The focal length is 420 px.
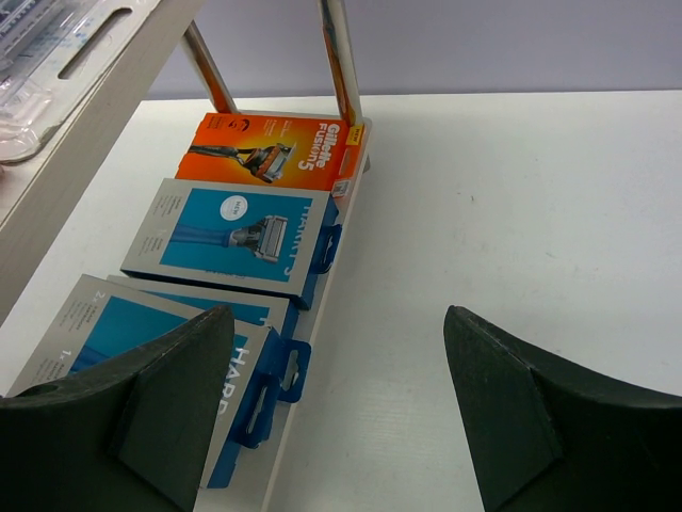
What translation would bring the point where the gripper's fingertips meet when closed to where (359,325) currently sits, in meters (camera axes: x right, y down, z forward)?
(0.025, 0.056, 0.293)

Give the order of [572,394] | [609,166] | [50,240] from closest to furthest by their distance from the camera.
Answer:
[572,394] → [50,240] → [609,166]

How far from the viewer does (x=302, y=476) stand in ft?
1.257

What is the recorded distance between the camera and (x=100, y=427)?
69 mm

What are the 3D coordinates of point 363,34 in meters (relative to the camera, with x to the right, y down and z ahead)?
(0.032, -0.277, 0.525)

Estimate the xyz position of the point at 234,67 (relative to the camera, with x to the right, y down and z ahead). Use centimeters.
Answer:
(-15.1, -27.1, 60.6)

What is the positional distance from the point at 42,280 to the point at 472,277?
539 millimetres

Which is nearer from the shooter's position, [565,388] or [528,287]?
[565,388]

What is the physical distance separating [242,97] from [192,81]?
0.258 feet

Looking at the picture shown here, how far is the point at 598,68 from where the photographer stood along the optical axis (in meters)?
0.511

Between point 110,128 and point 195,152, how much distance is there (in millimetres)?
358

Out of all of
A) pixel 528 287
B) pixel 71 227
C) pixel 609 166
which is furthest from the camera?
pixel 71 227

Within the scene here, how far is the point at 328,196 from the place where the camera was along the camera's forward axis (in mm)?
404

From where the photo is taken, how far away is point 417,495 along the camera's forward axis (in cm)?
36.1

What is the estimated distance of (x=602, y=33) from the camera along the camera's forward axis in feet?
1.551

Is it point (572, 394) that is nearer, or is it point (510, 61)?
point (572, 394)

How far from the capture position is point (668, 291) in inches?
15.93

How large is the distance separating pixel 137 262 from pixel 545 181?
0.451m

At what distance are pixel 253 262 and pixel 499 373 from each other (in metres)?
0.310

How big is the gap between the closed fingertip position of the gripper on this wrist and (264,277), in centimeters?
23.2

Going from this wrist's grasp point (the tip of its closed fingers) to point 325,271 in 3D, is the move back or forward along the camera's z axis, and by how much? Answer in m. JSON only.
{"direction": "forward", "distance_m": 0.228}

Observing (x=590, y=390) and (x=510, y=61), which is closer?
(x=590, y=390)

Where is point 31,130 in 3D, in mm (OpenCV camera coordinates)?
(-90, -36, 121)

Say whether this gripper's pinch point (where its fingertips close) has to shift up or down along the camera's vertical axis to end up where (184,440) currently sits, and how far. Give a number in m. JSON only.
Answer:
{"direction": "down", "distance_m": 0.028}

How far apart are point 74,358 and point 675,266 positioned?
0.558 metres

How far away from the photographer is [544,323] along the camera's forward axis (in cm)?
41.1

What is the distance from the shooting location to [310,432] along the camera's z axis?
400 millimetres
